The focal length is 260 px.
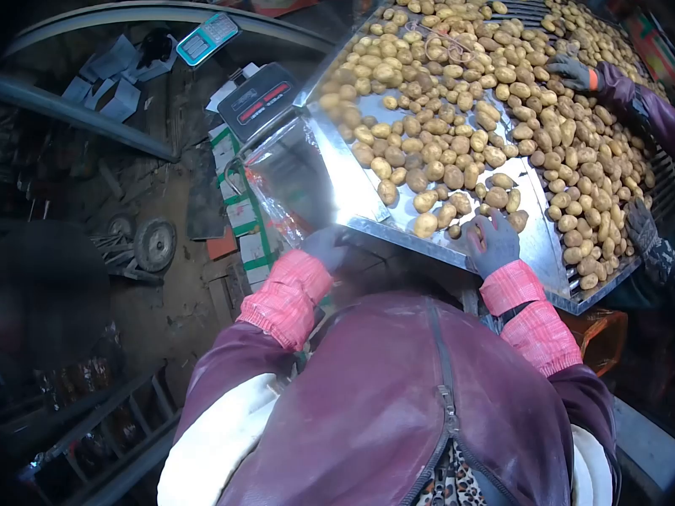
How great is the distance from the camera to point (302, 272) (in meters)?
0.43

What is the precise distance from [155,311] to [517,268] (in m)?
1.99

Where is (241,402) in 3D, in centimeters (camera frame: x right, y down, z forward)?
(-8.4, 12.8, 18.6)

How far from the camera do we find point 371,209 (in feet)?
1.60

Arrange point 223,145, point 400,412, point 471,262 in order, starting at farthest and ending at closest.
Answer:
point 223,145 > point 471,262 > point 400,412

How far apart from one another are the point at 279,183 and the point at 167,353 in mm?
1359

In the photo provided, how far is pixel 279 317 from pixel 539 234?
0.54m

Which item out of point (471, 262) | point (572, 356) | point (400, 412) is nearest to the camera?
point (400, 412)

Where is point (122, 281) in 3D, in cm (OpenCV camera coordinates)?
(-173.5, 22.7, 154.2)

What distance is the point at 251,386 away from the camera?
8.33 inches

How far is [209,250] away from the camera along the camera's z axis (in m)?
1.37

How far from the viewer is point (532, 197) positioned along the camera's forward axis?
430 millimetres

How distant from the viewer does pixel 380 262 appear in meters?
1.16

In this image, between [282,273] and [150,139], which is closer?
[282,273]

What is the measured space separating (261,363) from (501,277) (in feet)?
1.22

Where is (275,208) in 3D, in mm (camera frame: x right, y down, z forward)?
(-139, -99, 564)

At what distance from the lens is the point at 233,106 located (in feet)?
2.99

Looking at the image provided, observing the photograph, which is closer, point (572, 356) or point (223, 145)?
point (572, 356)

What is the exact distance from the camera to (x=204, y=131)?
1.35 meters

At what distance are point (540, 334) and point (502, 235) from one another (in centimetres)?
17.7

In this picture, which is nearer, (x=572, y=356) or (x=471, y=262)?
(x=572, y=356)

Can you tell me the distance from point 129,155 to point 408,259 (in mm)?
2364

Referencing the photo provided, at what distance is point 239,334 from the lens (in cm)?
31.9
